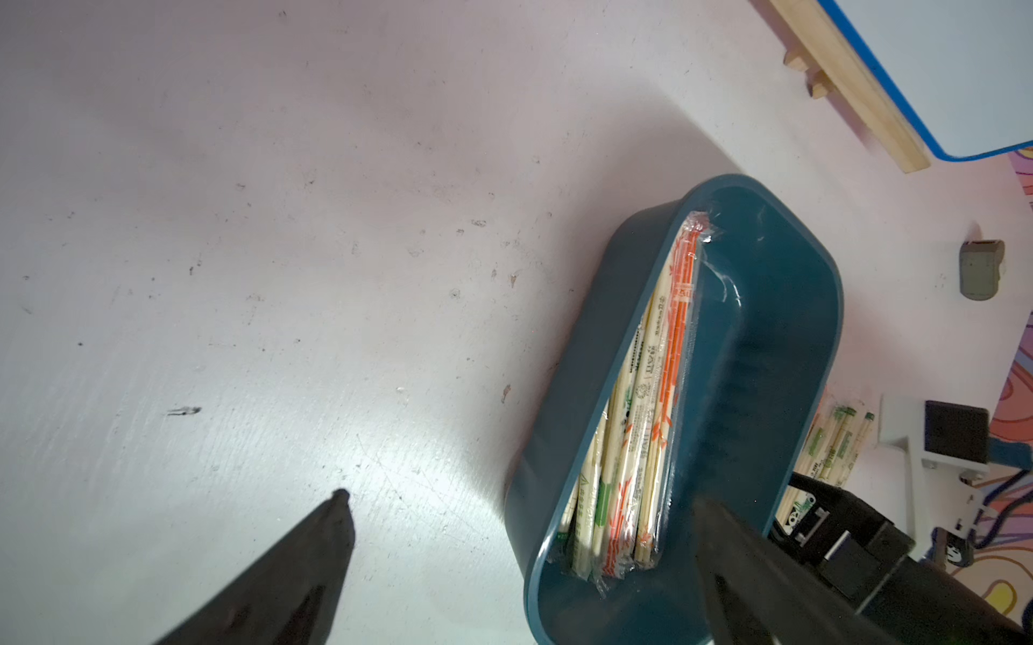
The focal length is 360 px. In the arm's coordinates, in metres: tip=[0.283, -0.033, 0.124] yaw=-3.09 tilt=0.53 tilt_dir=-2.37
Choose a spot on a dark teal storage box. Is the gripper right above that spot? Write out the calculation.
Dark teal storage box: pixel (769, 278)
Where the gripper would land: (434, 392)
Error right in the image ≈ 0.230 m
Error up in the image ≈ 0.054 m
Image right, in the arm's axes = (cos(yaw), sin(yaw)) = (cos(-3.09), sin(-3.09)) = (-0.999, -0.052)
Image up, in the arm's axes = (-sin(yaw), cos(yaw)) = (0.052, -0.999)
Move = error right × image right + error up × image up = 0.230 × (-0.999, -0.052) + 0.054 × (0.052, -0.999) = (-0.227, -0.066) m
New position = tip + move = (0.283, -0.033) + (-0.227, -0.066) = (0.056, -0.099) m
Distance to move = √((-0.227)² + (-0.066)²) = 0.236 m
Lined up (within 0.02 m)? 0.236 ≥ 0.02, so no
